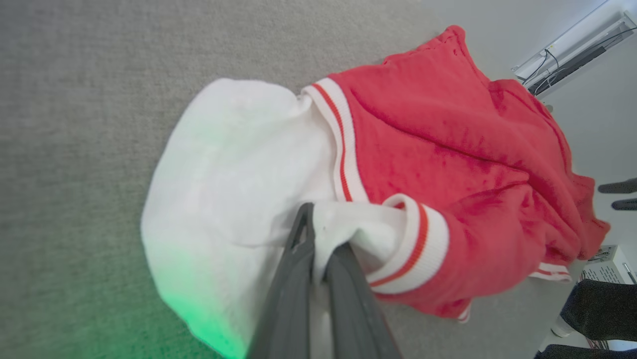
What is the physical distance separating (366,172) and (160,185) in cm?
9.0

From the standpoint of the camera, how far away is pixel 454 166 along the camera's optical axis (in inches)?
6.90

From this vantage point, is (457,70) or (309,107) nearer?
(309,107)

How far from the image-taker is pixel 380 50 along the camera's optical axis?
0.201 m

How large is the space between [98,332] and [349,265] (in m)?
0.074

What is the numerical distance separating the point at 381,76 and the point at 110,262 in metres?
0.167

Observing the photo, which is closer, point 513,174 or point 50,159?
point 50,159

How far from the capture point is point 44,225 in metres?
0.068

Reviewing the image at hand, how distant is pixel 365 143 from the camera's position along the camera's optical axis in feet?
0.441

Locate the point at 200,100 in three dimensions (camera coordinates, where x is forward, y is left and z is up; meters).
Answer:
(0.096, 0.046, 0.029)

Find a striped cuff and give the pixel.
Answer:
(413, 244)

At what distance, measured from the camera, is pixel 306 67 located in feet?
0.481

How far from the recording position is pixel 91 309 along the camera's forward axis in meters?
0.067

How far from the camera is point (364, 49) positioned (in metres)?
0.189

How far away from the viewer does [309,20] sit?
0.569 feet

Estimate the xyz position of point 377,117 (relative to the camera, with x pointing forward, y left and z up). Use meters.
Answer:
(0.149, -0.037, 0.034)

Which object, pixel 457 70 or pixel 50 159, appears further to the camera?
pixel 457 70
